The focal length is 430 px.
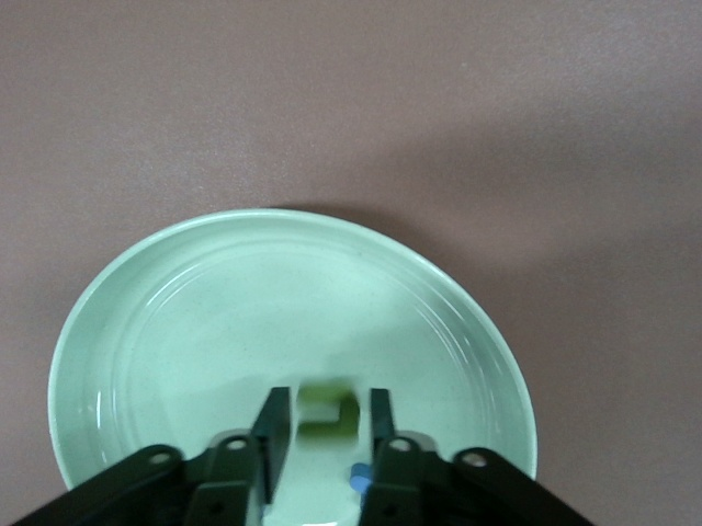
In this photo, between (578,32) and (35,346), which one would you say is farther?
(35,346)

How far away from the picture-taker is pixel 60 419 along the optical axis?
0.180 meters

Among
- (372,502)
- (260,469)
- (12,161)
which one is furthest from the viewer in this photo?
(12,161)

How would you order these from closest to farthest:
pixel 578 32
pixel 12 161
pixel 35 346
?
pixel 578 32 < pixel 12 161 < pixel 35 346

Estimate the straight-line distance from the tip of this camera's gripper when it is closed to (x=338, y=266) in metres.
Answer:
0.063

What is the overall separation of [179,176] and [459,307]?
12.6 cm

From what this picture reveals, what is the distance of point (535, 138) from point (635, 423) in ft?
0.428

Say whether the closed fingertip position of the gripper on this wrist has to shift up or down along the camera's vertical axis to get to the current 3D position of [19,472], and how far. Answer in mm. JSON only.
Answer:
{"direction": "down", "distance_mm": 46}

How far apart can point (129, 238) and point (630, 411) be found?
23.1cm

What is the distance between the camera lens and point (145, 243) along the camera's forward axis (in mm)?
156

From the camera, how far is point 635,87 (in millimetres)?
154

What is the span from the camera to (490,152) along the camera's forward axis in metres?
0.164

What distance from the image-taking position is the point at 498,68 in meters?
0.157

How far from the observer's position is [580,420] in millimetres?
185

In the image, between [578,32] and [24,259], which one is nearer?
[578,32]

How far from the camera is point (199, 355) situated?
0.191m

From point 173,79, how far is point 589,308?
0.192 meters

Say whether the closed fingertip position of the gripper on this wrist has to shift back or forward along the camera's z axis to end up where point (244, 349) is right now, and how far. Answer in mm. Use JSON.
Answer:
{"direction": "forward", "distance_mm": 23}

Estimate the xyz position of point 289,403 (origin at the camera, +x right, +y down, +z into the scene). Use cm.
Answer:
(-2.4, 5.0, 15.5)

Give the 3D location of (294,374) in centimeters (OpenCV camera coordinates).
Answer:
(-2.7, 4.7, 18.8)

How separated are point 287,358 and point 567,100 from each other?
152mm

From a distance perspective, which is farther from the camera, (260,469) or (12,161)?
(12,161)

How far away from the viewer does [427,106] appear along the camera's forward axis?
0.162m

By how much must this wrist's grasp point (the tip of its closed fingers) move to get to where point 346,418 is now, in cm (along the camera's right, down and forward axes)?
(0.7, 0.1, 1.3)

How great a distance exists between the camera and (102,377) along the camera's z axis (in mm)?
189

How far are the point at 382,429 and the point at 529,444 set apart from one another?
6.5 cm

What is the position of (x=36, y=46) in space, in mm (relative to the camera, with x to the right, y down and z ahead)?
(-128, -89, 171)
